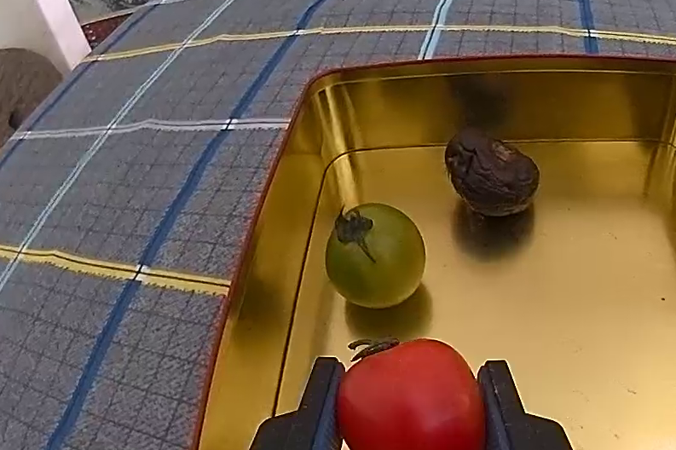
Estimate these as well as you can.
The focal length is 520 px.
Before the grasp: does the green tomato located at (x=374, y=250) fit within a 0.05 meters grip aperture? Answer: Yes.
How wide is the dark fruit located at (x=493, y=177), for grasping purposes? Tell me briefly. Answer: Roughly 0.037 meters.
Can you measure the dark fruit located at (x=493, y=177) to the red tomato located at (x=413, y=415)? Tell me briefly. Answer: Approximately 0.117 meters.
